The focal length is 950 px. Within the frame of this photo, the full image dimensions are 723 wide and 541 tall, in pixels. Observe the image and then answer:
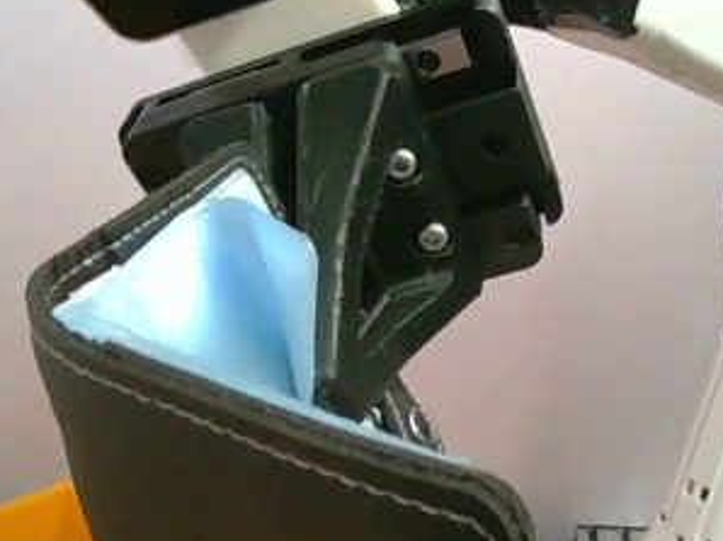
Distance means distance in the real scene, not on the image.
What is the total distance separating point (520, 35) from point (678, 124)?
0.14 metres

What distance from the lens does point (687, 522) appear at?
0.48 meters

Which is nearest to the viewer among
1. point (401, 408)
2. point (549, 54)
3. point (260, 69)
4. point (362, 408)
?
point (362, 408)

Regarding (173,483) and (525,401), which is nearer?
(173,483)

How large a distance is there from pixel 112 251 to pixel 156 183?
0.329 ft

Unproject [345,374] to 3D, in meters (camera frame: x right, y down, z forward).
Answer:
(-0.003, 0.020, 0.182)

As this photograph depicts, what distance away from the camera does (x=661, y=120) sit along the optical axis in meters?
0.74

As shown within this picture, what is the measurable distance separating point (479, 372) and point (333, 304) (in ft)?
2.12

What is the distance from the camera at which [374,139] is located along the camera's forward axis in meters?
0.21

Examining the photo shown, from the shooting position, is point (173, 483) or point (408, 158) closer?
point (173, 483)

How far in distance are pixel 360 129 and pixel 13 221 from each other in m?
0.70

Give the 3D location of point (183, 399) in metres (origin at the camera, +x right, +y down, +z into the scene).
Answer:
(-0.018, 0.014, 0.104)

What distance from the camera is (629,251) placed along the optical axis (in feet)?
2.53

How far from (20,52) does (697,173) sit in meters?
0.55

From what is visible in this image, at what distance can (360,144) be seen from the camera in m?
0.20

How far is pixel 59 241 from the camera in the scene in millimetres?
844

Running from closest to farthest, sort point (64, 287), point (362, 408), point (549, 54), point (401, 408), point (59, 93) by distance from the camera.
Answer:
point (64, 287), point (362, 408), point (401, 408), point (549, 54), point (59, 93)

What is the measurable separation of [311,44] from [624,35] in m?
0.15

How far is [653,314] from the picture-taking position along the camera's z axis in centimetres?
78.3

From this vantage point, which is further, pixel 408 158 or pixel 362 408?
pixel 408 158

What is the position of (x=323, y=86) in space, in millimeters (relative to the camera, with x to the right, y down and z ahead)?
(-7, -40, 216)

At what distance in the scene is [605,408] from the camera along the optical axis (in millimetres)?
812

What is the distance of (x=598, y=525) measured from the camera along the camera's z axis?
84.5 centimetres
